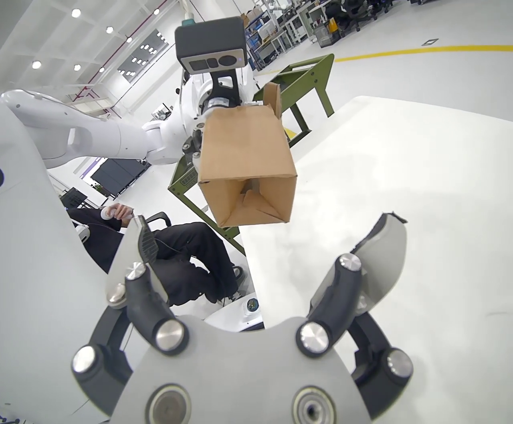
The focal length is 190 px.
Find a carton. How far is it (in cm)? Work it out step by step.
Location: (246, 192)
Opposite edges: (233, 108), (256, 224)
Size in the image = √((256 - 233)² + (224 - 108)²) = 118 px
True size ≈ 13.4 cm
Distance = focal length · true size / size in the image = 190 · 13.4 / 118 = 21.6 cm
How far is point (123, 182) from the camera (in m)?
4.803
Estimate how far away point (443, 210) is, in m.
0.289
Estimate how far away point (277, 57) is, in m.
5.300
